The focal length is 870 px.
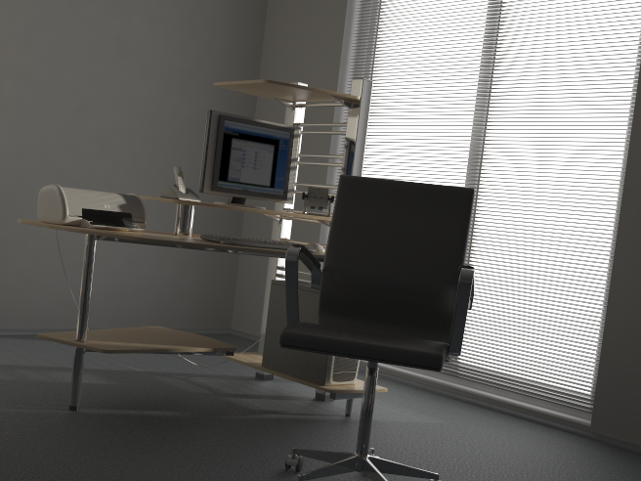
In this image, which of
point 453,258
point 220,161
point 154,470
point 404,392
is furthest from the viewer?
point 404,392

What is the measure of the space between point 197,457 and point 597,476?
158cm

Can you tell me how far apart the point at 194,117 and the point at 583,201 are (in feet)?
8.58

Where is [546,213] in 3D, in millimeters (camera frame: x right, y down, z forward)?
(1182, -139, 4575)

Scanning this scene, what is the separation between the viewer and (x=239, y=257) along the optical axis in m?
6.12

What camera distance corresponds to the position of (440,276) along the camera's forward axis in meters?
2.97

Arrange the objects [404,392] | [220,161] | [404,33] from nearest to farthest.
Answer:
1. [220,161]
2. [404,392]
3. [404,33]

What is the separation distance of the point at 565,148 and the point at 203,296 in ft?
8.70

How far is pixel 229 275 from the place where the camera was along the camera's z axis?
6078mm

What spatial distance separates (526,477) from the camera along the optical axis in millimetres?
3265

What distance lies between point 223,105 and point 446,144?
1653 millimetres

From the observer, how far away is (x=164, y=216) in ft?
18.6

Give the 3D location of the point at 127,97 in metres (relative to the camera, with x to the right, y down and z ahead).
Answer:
(-1.20, -0.89, 5.40)

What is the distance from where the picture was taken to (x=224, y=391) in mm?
4141

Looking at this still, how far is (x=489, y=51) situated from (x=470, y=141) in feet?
1.64

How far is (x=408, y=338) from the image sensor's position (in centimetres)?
263

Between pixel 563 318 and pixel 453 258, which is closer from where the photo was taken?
pixel 453 258

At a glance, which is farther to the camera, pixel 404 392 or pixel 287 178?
pixel 404 392

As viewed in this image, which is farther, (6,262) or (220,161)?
(6,262)

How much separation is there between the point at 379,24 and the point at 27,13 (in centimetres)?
208

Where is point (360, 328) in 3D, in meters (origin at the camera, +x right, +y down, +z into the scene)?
(0.14, 0.31, 3.03)

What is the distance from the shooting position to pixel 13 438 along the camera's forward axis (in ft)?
9.70

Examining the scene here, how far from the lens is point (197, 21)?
18.7 feet
